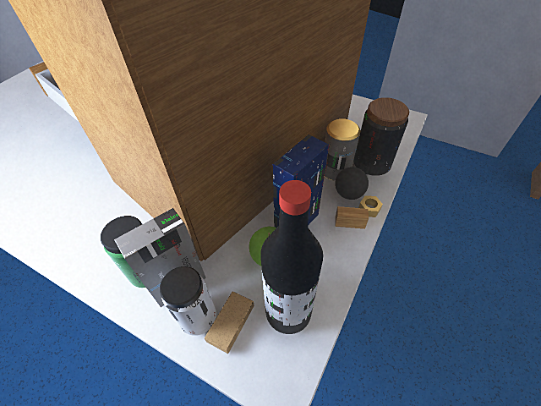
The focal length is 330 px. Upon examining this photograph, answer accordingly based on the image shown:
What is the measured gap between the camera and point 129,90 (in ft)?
1.12

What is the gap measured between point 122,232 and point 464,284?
4.571 ft

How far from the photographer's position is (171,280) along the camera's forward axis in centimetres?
44.6

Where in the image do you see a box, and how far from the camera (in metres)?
(159, 250), 0.455 metres

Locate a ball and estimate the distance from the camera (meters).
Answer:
[352, 183], 0.640 meters

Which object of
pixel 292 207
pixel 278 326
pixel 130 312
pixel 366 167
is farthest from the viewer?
pixel 366 167

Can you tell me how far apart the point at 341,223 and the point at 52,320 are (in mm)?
1292

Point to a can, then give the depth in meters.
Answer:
(341,146), 0.642 meters

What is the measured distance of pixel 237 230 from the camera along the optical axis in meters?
0.64

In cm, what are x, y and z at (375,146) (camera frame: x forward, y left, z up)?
(66.3, -21.3, 11.4)

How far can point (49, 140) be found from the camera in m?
0.83

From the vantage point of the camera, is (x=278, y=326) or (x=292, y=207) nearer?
(x=292, y=207)

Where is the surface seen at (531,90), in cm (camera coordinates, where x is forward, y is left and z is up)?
(153.8, -122.3, 52.5)

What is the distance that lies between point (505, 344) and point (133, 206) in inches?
54.52

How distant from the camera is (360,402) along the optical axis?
1.12 meters

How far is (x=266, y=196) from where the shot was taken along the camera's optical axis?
658 millimetres

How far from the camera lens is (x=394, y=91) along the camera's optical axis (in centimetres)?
186.3

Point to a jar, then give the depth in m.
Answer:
(380, 135), 0.639 m

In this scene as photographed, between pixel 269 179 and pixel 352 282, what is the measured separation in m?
0.24

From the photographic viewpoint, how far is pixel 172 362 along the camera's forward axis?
1209 mm

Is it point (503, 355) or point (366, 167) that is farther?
point (503, 355)
